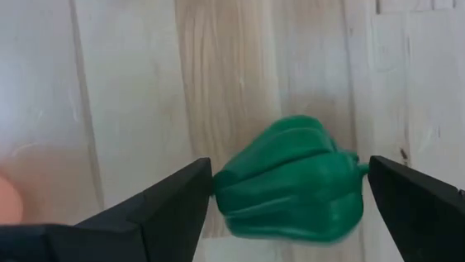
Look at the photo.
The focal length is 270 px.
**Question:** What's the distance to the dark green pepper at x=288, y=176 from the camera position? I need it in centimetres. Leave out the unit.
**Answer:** 9.4

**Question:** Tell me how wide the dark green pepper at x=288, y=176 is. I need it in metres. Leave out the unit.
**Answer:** 0.055

